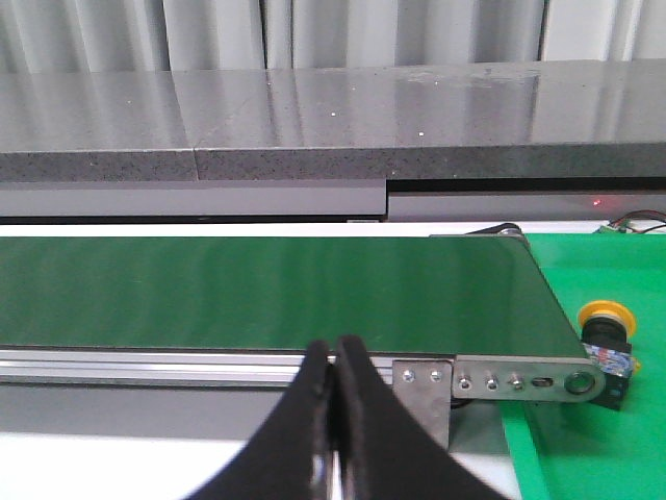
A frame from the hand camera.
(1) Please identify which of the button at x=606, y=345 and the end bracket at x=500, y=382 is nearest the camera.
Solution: The end bracket.
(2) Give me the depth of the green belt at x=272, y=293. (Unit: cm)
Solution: 35.8 cm.
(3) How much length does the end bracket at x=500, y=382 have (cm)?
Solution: 8.3 cm.
